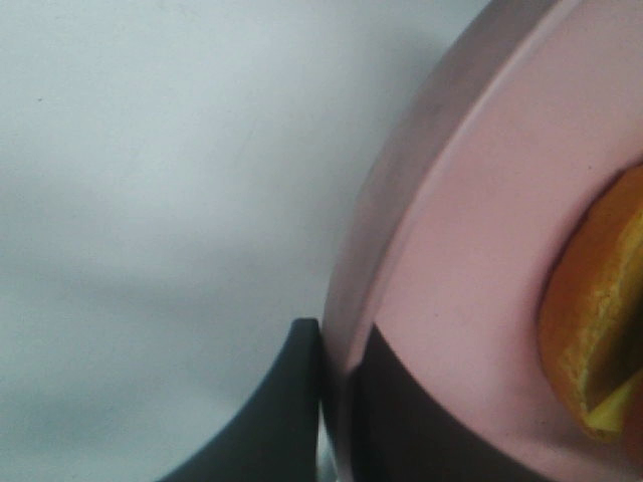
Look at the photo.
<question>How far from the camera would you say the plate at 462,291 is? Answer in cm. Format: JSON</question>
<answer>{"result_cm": 13}</answer>
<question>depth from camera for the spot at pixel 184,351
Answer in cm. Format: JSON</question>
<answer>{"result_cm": 21}</answer>
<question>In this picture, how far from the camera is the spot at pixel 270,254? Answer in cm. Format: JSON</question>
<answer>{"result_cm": 21}</answer>
